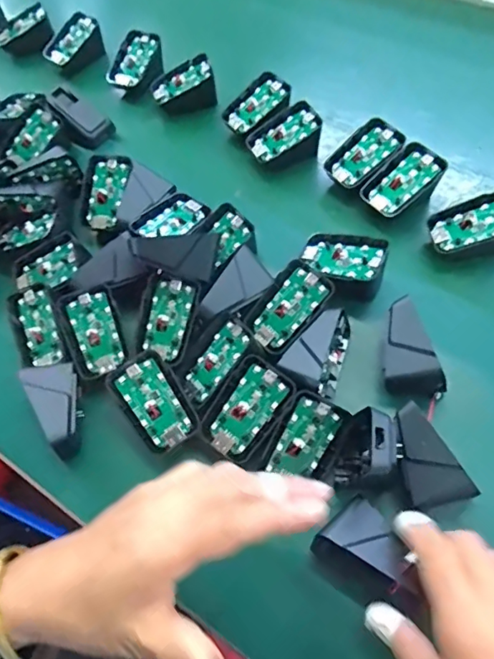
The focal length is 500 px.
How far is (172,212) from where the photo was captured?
44.0cm

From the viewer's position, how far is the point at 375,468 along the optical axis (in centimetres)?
28.8

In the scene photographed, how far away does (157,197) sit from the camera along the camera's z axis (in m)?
0.437

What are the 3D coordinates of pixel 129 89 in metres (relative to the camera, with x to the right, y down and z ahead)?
(-0.129, -0.264, 0.548)

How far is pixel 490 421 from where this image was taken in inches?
16.14

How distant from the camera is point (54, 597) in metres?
0.235

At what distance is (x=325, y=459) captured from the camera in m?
0.336

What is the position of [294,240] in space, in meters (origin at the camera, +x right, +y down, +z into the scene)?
(0.045, -0.084, 0.470)

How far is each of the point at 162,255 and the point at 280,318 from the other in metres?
0.101

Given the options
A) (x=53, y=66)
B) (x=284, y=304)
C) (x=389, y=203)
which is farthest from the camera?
(x=53, y=66)

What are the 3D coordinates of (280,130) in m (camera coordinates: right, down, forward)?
(0.032, -0.192, 0.482)

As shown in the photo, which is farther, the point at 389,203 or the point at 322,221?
the point at 322,221

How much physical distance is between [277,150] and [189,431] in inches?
10.88

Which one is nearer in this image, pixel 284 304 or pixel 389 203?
pixel 284 304

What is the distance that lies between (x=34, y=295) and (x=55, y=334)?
0.036m

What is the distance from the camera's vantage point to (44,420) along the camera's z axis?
34.9 centimetres

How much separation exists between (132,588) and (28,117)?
44.8 centimetres

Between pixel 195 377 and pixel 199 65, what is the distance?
1.138 ft

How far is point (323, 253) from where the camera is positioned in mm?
409

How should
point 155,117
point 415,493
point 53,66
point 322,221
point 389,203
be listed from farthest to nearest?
1. point 53,66
2. point 155,117
3. point 322,221
4. point 389,203
5. point 415,493

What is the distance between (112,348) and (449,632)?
28.6cm

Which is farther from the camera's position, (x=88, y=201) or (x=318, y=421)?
(x=88, y=201)

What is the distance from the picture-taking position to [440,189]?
0.460 m
